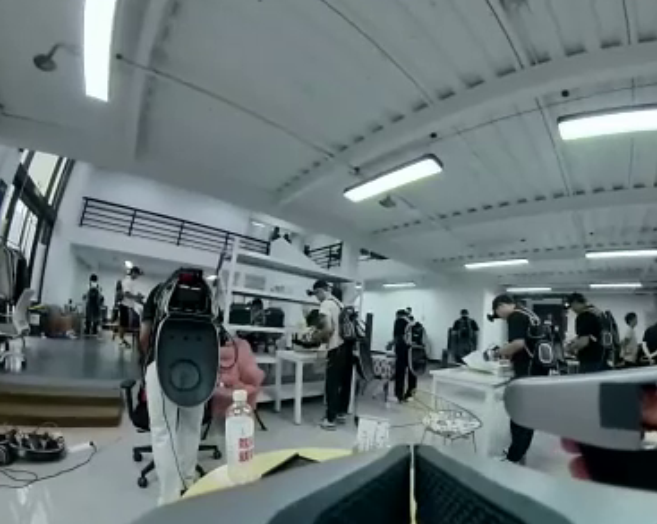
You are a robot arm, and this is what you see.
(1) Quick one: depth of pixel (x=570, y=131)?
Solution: 1272 mm
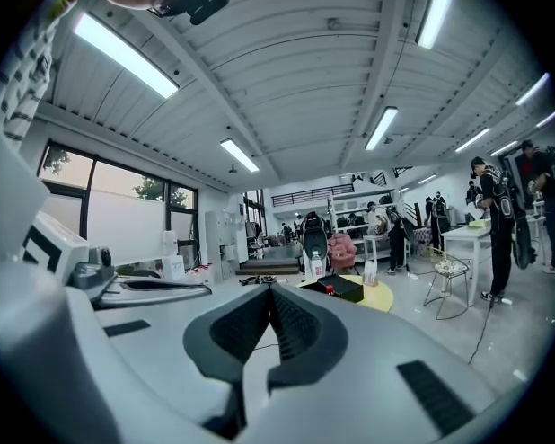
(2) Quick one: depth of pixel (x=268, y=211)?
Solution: 5271 mm
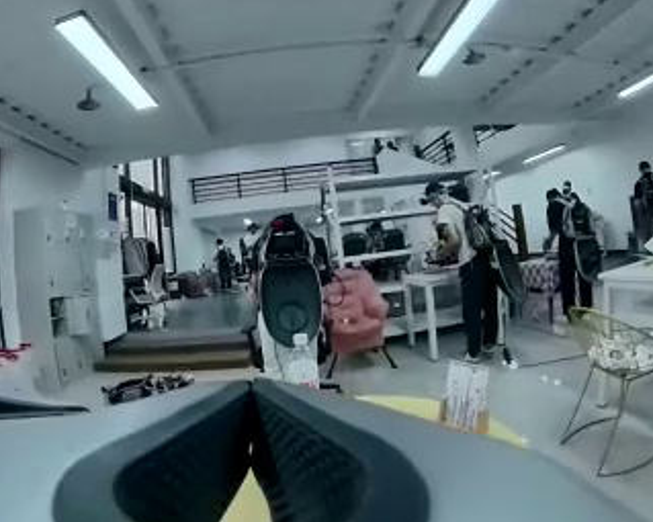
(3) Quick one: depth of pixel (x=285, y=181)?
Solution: 4642 mm
